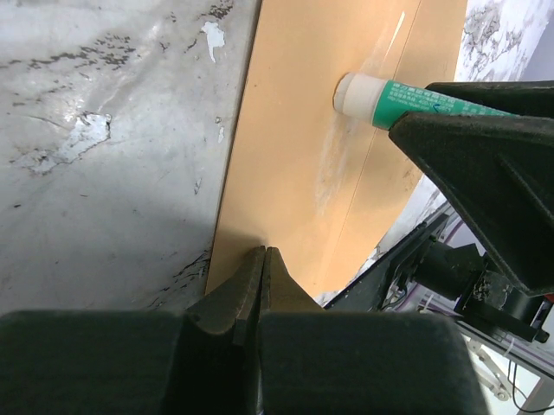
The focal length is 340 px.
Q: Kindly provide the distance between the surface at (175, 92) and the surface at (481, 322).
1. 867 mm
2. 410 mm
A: 2. 410 mm
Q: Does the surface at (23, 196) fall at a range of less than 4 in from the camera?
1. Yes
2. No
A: 1. Yes
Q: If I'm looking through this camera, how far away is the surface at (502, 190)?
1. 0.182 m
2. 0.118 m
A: 2. 0.118 m
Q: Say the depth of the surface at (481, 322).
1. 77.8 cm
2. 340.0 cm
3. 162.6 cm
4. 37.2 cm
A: 4. 37.2 cm
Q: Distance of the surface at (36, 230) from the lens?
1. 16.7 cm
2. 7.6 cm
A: 2. 7.6 cm
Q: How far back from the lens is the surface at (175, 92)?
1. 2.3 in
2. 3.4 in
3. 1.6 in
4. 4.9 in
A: 2. 3.4 in
